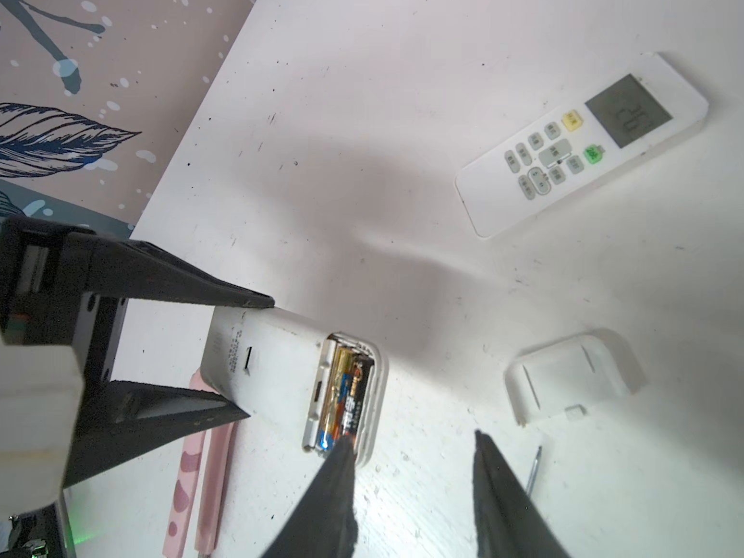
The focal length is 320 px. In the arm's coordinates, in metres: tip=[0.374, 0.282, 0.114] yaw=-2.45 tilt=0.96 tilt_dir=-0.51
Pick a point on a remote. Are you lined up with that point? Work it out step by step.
Remote: at (603, 128)
Spot straight below the gripper: (497, 431)
Gap right in the image: about 0.082 m
Gap up in the image: about 0.148 m
Image right, in the arm's axes = (cos(yaw), sin(yaw)) = (cos(-2.45), sin(-2.45)) = (-0.770, -0.638)
Image up, in the arm's axes = (-sin(yaw), cos(yaw)) = (0.638, -0.770)
Move = gap right * image right + gap up * image up = 0.082 * (-0.770, -0.638) + 0.148 * (0.638, -0.770) = (0.031, -0.166) m
Target = tip + move = (0.374, 0.282) + (0.031, -0.166) = (0.405, 0.116) m
Length of the move = sqrt(0.031^2 + (-0.166)^2) = 0.169 m
Lined up (within 0.02 m)? 0.169 >= 0.02, so no
